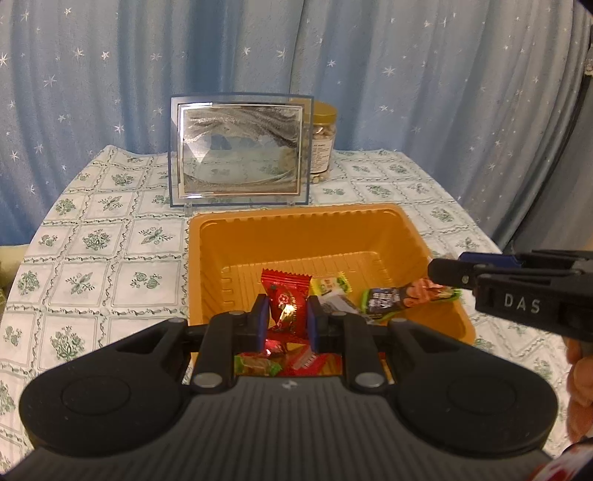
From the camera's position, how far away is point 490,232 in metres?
1.103

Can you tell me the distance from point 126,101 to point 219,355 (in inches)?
24.43

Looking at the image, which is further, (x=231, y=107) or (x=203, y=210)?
(x=203, y=210)

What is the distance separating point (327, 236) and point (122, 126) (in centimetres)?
51.3

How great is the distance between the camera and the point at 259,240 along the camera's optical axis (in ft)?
1.077

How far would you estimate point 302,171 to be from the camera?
42.3 centimetres

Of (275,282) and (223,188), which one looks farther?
(223,188)

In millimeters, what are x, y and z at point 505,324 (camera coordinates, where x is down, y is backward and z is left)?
(135, -301, -322)

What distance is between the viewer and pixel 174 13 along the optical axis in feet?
1.268

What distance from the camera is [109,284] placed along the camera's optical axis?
0.288m

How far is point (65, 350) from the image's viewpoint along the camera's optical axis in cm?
21.3

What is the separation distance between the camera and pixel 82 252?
0.315 metres

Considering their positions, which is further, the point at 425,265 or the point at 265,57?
the point at 265,57

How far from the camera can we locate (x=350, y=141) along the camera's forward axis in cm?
69.4

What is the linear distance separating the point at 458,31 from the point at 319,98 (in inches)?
19.98

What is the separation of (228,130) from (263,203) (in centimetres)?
12.6

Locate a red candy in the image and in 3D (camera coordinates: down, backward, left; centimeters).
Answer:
[287,296], at (3.6, -15.5, 0.1)

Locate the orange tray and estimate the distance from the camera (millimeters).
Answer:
(408, 237), 328 millimeters

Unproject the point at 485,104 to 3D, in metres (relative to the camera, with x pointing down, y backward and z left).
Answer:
(-0.405, -0.628, -0.614)
